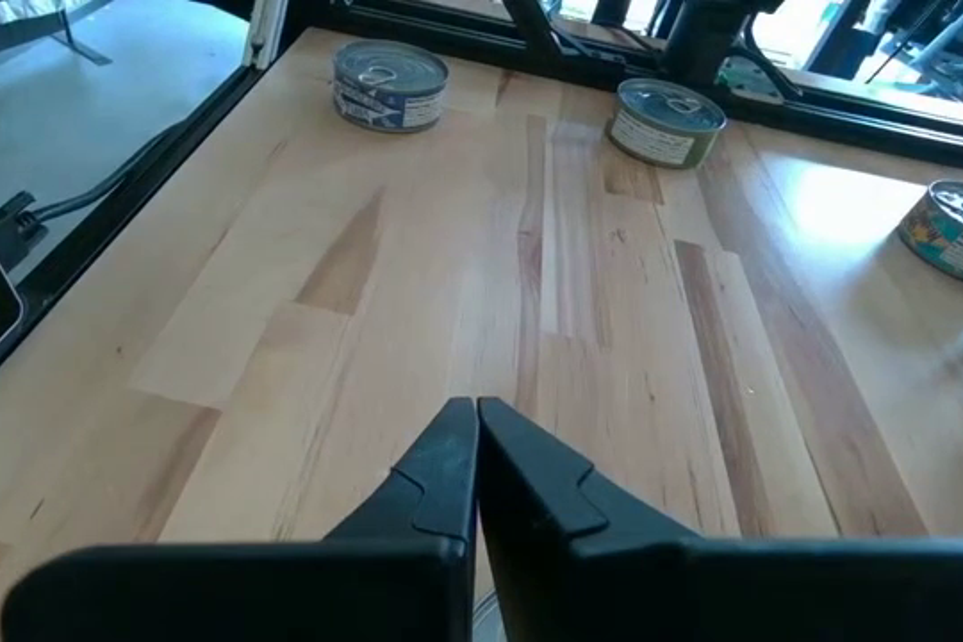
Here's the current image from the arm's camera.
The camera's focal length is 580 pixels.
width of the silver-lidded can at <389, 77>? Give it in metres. ~0.079 metres
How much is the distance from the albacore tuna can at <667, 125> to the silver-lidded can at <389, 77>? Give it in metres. ~0.210 metres
